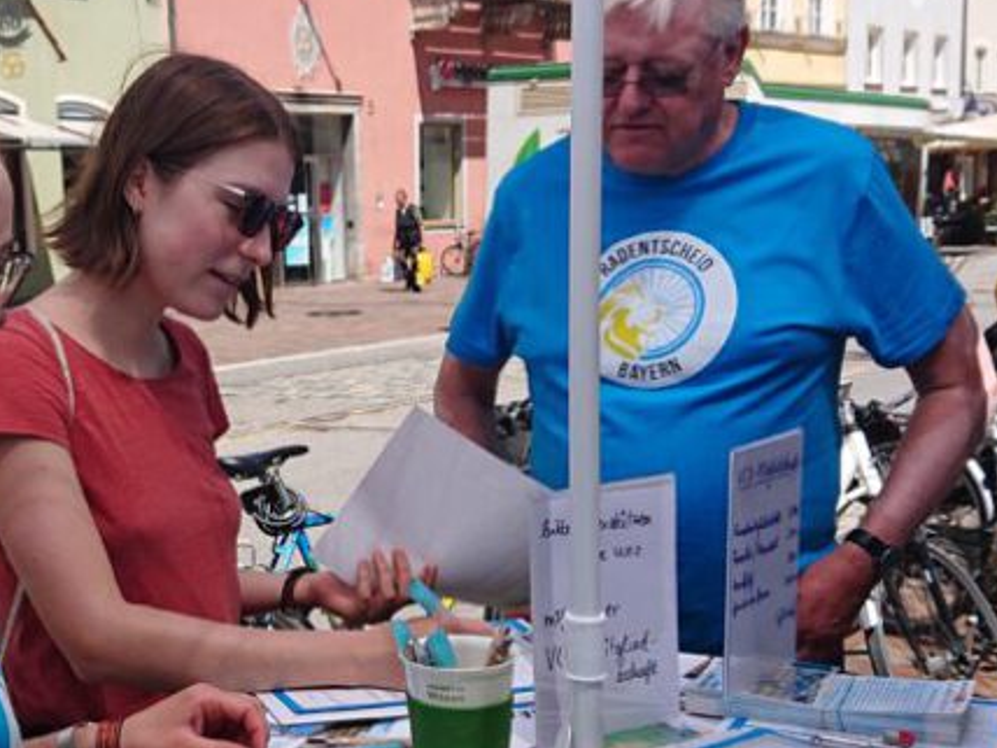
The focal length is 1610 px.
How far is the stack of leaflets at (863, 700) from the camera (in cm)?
183.0
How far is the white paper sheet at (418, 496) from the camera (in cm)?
196.2
